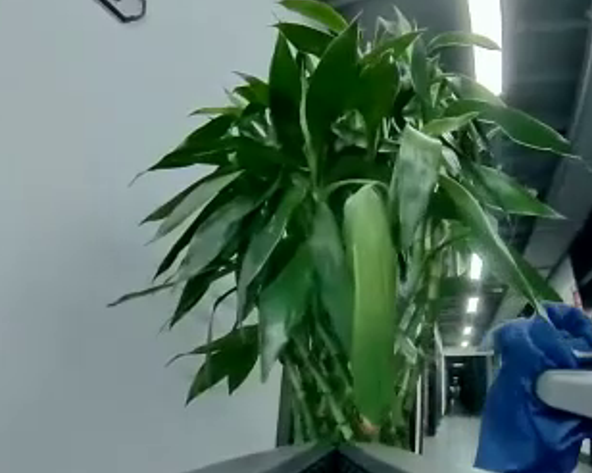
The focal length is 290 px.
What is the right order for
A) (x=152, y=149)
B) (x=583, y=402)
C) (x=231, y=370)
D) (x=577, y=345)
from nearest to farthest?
(x=583, y=402) < (x=577, y=345) < (x=231, y=370) < (x=152, y=149)

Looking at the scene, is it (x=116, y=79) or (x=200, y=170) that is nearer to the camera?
(x=116, y=79)

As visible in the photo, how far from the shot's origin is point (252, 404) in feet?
2.24

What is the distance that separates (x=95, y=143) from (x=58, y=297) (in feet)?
0.89

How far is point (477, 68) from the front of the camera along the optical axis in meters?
1.68

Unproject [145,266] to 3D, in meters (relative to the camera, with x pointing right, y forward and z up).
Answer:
(-0.285, 0.524, -0.047)

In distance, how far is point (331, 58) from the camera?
11.78 inches

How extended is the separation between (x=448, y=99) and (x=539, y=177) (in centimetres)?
316.0

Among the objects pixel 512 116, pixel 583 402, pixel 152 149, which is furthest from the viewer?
pixel 152 149

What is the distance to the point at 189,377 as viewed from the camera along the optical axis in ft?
1.79

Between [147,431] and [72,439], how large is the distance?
0.463ft

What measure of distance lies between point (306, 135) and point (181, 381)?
1.672ft

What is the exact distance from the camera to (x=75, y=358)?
37.2 centimetres

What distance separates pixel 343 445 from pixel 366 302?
11.4 centimetres

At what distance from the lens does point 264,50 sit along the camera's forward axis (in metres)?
1.07

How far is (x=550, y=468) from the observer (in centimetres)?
11.9

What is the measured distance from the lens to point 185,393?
0.53m

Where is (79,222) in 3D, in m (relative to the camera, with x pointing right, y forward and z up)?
(-0.353, 0.434, 0.038)

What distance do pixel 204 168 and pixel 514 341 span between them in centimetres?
70.5

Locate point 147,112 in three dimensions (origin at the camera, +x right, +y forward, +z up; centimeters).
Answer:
(-31.3, 59.0, 27.0)

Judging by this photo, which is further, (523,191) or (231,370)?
(231,370)

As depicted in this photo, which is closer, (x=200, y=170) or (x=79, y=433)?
(x=79, y=433)

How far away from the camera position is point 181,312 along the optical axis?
0.46 metres
